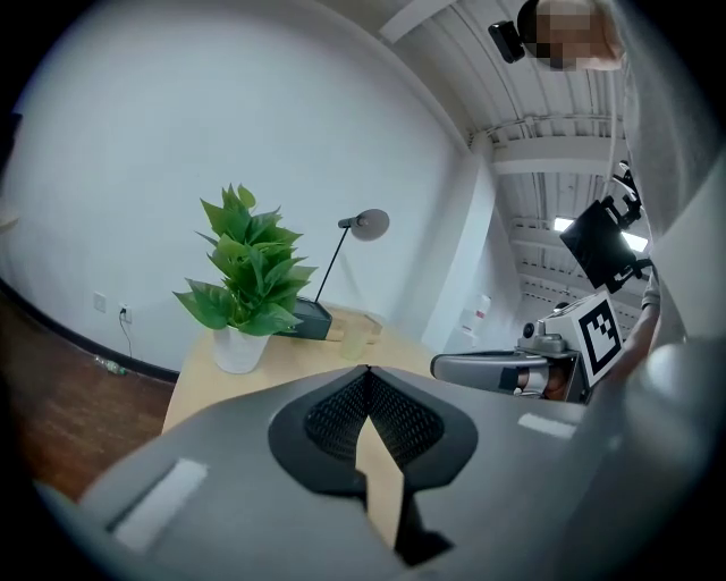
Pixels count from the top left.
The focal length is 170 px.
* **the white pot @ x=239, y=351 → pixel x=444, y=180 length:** 1678 millimeters
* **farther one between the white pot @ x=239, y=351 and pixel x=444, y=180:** Pixel x=444, y=180
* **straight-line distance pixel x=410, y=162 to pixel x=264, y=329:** 1329 millimeters
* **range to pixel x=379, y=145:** 880 millimeters
